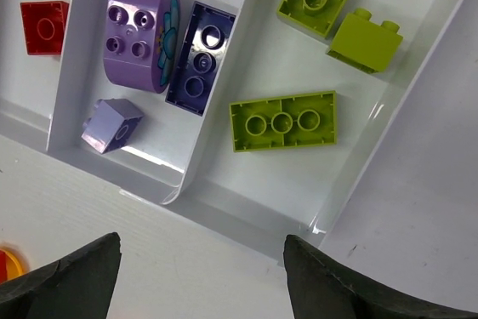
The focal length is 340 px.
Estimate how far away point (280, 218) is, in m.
0.248
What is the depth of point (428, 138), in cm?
21.1
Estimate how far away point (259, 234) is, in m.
0.243
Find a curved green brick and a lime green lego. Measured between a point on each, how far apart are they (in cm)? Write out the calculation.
Curved green brick: at (316, 14), depth ~ 18.5 cm
Lime green lego: at (295, 121), depth ~ 20.7 cm
Difference in the image plane ~ 5.5 cm
Depth difference = 20.7 - 18.5 = 2.2 cm
Distance = sqrt(difference in the image plane**2 + depth difference**2) = sqrt(5.5**2 + 2.2**2) = 5.9 cm
